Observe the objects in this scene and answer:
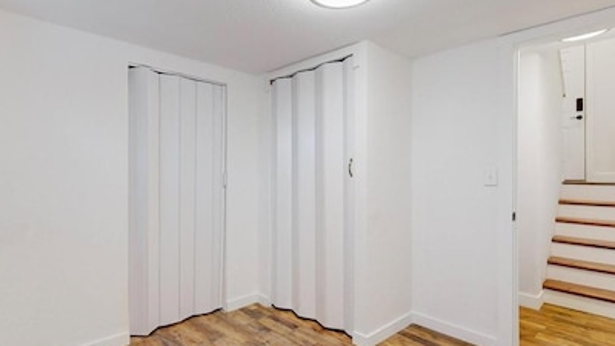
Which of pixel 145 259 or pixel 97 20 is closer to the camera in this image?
pixel 97 20

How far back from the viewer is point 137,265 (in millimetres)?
2607

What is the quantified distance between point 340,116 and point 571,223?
292 cm

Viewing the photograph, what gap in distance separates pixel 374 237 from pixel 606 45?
4.44 m

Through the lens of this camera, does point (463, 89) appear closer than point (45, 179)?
No

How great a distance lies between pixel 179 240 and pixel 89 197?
2.53ft

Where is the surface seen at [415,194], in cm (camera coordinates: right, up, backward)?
(90, -18, -293)

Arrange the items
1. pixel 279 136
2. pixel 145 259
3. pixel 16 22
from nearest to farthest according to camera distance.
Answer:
pixel 16 22, pixel 145 259, pixel 279 136

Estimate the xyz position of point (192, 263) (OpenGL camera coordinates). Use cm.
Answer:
(-98, -77, -291)

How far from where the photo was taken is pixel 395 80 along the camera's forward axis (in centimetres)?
279

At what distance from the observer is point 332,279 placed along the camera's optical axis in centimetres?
277

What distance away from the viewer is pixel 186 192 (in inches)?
113

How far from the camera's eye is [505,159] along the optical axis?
2.43 meters

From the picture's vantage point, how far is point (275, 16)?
2109mm

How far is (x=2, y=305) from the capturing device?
1.95 meters

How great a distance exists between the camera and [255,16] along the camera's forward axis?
6.90ft

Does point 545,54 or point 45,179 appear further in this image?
point 545,54

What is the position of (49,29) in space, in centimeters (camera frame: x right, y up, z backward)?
(-162, 89, -215)

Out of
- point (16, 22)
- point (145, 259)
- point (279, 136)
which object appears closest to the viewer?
point (16, 22)

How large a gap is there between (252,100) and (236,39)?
36.0 inches

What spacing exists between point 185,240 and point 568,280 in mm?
3535

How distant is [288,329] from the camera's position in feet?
9.07

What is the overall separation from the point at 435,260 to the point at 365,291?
0.69m
